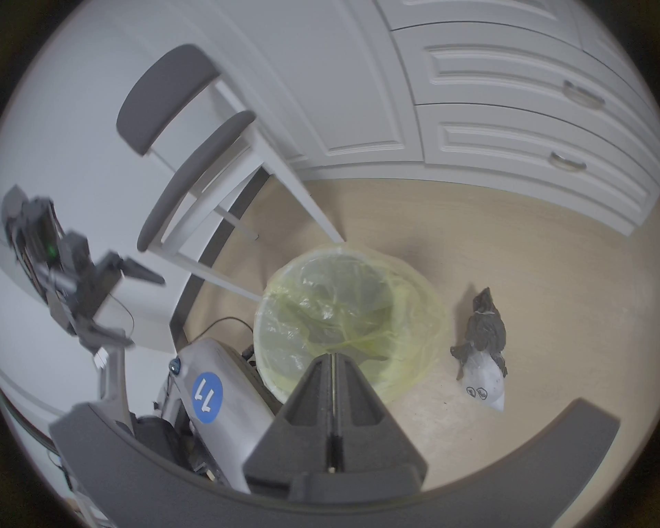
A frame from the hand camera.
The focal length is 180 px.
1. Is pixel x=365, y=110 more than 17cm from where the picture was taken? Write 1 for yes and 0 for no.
1
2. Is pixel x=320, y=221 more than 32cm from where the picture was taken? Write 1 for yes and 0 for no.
1
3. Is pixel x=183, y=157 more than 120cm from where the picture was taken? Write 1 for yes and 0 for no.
0
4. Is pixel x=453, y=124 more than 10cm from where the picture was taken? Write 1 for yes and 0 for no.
1
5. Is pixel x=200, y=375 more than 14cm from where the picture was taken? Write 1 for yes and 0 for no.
1
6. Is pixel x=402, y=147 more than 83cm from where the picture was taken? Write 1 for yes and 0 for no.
0
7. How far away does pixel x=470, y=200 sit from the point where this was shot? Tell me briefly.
Looks like 42.4cm.
